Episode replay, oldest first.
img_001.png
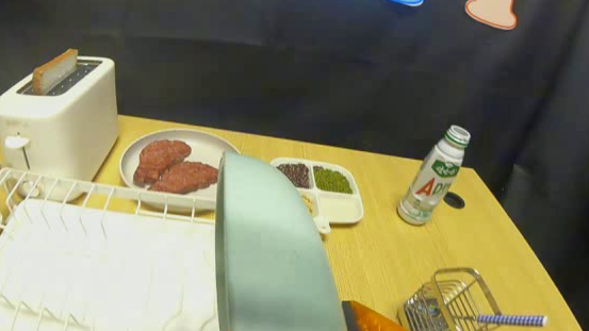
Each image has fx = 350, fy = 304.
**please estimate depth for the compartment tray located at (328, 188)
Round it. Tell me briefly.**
It's about 58 centimetres away.

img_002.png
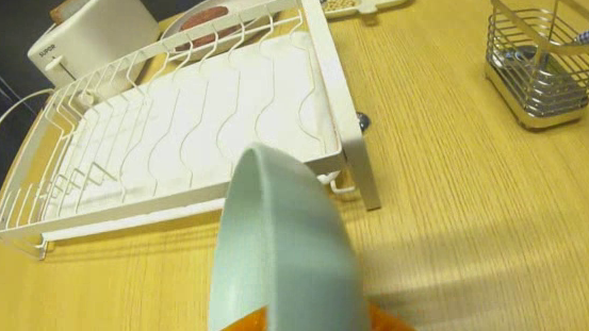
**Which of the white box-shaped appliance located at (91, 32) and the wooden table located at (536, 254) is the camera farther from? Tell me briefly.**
The white box-shaped appliance.

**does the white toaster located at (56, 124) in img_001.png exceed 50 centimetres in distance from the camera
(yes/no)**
No

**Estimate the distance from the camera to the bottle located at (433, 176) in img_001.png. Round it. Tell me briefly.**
About 51 centimetres from the camera.

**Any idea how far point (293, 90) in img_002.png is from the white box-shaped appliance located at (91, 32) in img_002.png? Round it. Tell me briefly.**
Estimated: 31 centimetres.

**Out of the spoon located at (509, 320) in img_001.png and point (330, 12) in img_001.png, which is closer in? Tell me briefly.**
Closer: the spoon located at (509, 320) in img_001.png

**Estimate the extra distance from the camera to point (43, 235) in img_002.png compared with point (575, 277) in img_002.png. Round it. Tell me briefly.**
My estimate is 19 centimetres.

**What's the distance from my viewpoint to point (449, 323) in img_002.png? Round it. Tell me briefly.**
Looks like 16 centimetres.

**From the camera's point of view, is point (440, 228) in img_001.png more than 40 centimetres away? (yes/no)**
Yes

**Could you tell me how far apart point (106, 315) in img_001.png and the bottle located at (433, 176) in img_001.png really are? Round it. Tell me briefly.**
Somewhere around 49 centimetres.

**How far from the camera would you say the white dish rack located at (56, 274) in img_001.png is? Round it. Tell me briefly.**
Its depth is about 31 centimetres.

